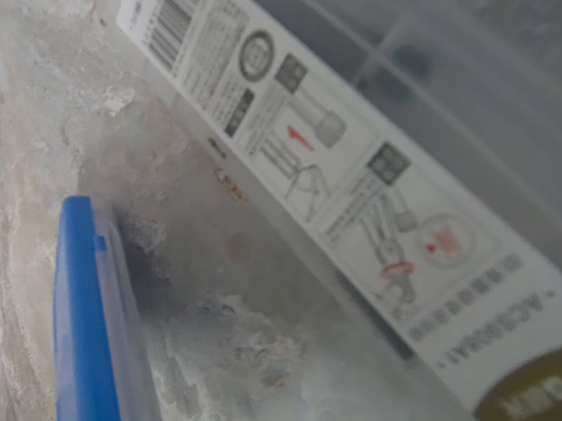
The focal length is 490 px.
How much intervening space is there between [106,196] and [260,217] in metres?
0.07

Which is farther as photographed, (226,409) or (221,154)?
(226,409)

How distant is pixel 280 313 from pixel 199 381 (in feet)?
0.15

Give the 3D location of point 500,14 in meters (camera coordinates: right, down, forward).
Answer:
(0.031, -0.028, 0.089)

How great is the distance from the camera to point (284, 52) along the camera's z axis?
0.10 metres

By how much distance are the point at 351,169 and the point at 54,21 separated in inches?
4.79

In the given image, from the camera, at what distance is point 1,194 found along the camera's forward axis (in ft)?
0.71

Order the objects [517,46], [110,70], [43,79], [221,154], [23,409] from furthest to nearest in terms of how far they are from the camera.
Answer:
[23,409] → [43,79] → [110,70] → [221,154] → [517,46]

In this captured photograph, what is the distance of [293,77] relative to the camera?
10.3 cm

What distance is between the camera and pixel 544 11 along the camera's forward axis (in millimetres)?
86

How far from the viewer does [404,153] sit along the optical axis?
0.316ft

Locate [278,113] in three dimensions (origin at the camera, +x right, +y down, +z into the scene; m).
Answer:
(-0.002, -0.019, 0.107)

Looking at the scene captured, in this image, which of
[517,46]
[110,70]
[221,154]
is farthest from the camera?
[110,70]

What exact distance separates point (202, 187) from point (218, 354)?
48 mm

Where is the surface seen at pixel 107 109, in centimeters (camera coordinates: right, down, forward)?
(-5.7, -3.1, 15.3)

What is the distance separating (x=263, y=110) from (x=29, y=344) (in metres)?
0.20

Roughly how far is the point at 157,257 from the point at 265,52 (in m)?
0.07

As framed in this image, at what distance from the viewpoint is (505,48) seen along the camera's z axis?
8.8cm

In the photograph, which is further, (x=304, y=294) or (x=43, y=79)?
(x=43, y=79)

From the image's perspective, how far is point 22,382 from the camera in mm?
251

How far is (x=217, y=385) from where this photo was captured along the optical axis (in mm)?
150

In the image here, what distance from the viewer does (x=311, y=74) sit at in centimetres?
10.0
